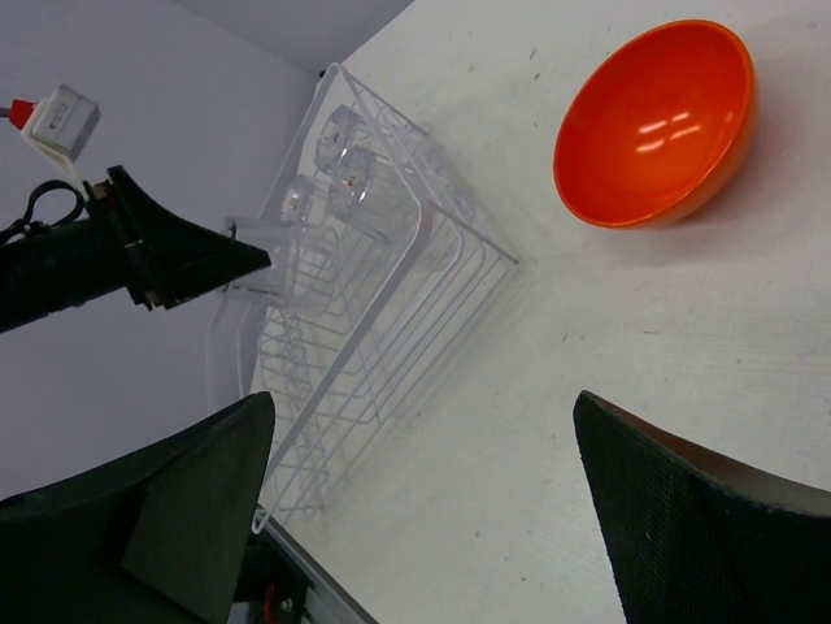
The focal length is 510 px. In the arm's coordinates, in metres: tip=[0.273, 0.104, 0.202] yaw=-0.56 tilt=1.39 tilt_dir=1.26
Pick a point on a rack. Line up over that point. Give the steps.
Rack: pixel (387, 293)
Where the gripper would land: (727, 440)
Gap right in the image ≈ -0.144 m
Gap up in the image ≈ 0.103 m
Image right, in the arm's axes = (cos(yaw), sin(yaw)) = (cos(-0.56), sin(-0.56)) = (0.847, -0.531)
Image up, in the arm's axes = (-sin(yaw), cos(yaw)) = (0.531, 0.847)
Move = gap right × image right + gap up × image up = -0.144 × (0.847, -0.531) + 0.103 × (0.531, 0.847) = (-0.067, 0.164) m
New position = tip + move = (0.273, 0.104) + (-0.067, 0.164) = (0.206, 0.268) m
Length of the move = √((-0.067)² + 0.164²) = 0.177 m
Lined up already (within 0.02 m)? 0.177 ≥ 0.02, so no
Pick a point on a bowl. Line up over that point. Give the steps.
Bowl: pixel (656, 130)
Where the gripper would land: (727, 440)
Gap right in the image ≈ 0.011 m (measured parallel to the ground, though from here the point appears left of the landing spot)
Gap up in the image ≈ 0.173 m
Image right, in the arm's axes = (cos(yaw), sin(yaw)) = (cos(-0.56), sin(-0.56)) = (0.847, -0.531)
Image up, in the arm's axes = (-sin(yaw), cos(yaw)) = (0.531, 0.847)
Move = gap right × image right + gap up × image up = 0.011 × (0.847, -0.531) + 0.173 × (0.531, 0.847) = (0.101, 0.141) m
New position = tip + move = (0.273, 0.104) + (0.101, 0.141) = (0.374, 0.245) m
Length of the move = √(0.101² + 0.141²) = 0.173 m
Lined up already (within 0.02 m)? 0.173 ≥ 0.02, so no
